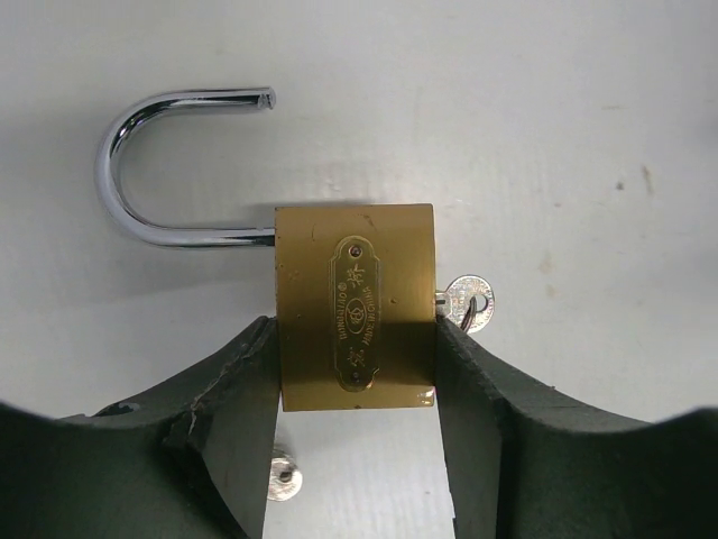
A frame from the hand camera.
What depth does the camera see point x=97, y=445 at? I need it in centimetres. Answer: 4.7 centimetres
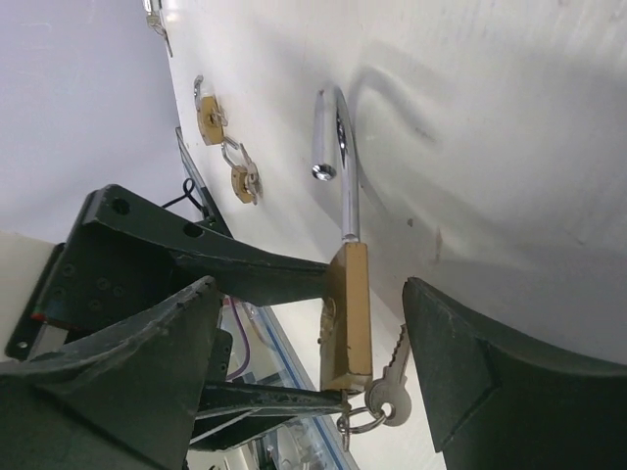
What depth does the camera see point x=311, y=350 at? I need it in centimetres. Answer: 32.4 centimetres
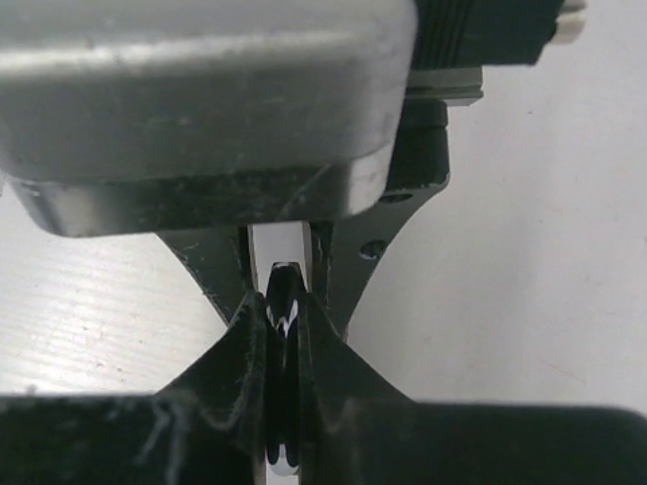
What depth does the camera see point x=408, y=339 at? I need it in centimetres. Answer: 24.1 centimetres
